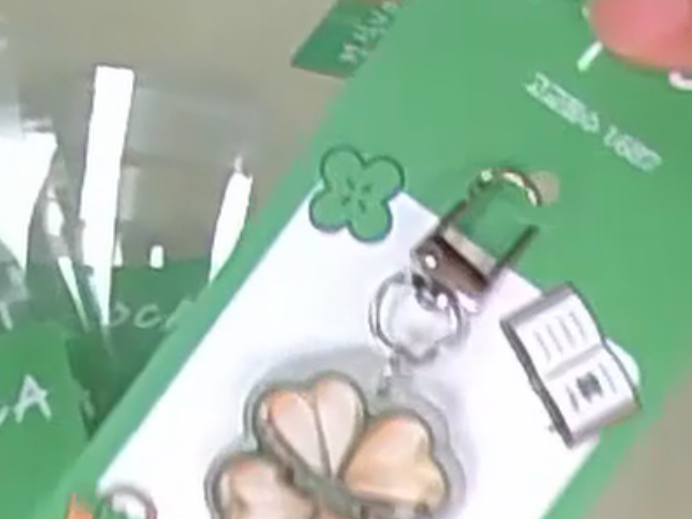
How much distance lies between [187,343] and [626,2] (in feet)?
0.269

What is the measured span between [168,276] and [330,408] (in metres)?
0.143

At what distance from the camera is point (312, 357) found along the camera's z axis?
0.197 metres

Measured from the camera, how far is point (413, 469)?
0.188 meters

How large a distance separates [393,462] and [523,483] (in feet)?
0.062

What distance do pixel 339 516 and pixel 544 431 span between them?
32 mm

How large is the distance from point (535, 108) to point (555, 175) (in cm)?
1.0

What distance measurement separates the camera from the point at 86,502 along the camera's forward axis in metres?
0.204

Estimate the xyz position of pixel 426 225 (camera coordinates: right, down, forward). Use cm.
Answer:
(1.2, -0.5, 19.9)

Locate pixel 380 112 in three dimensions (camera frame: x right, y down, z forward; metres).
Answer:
(0.005, -0.022, 0.203)

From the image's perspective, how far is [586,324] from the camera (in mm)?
191

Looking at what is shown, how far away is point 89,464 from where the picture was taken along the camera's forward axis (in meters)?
0.207

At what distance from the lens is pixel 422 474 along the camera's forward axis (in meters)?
0.188

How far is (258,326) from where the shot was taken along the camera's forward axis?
20.2 centimetres

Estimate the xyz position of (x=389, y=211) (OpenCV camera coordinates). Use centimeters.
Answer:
(0.7, -0.7, 20.1)

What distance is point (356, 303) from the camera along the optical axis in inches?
7.85

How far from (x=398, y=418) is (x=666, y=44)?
0.212 feet

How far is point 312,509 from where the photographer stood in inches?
7.55
